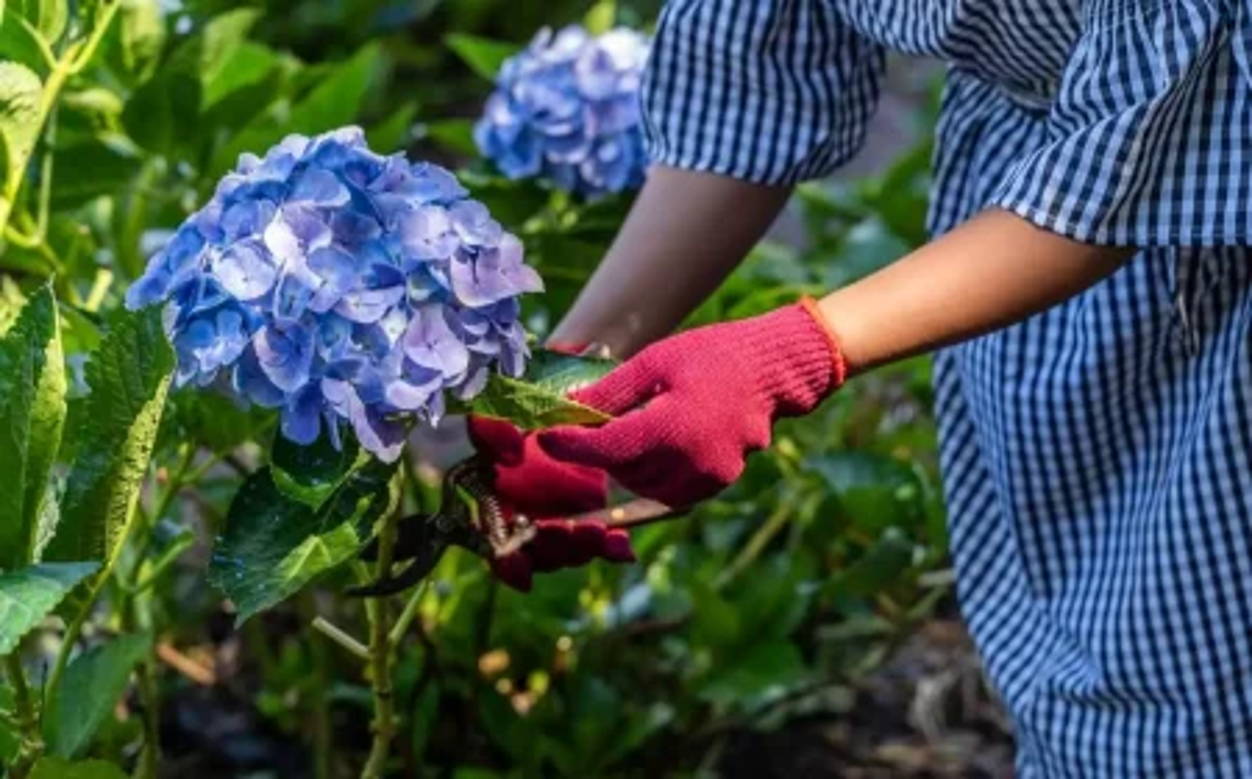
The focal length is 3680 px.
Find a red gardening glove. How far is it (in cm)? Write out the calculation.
Location: (702, 404)
Edge pixels: (557, 457), (833, 338)
Span in pixels = √((833 - 557)² + (457 - 338)²) = 301 px
True span ≈ 15.7 cm
Depth = focal length · true span / span in pixels = 3680 · 15.7 / 301 = 191.9 cm
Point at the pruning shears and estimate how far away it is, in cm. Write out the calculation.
Location: (477, 527)
Edge pixels: (363, 552), (669, 507)
Span in pixels = √((669 - 363)² + (552 - 507)²) = 309 px
True span ≈ 17.3 cm
Depth = focal length · true span / span in pixels = 3680 · 17.3 / 309 = 206.0 cm
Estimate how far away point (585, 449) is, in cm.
192.7
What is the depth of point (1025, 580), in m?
2.377
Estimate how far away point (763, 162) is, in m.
2.282
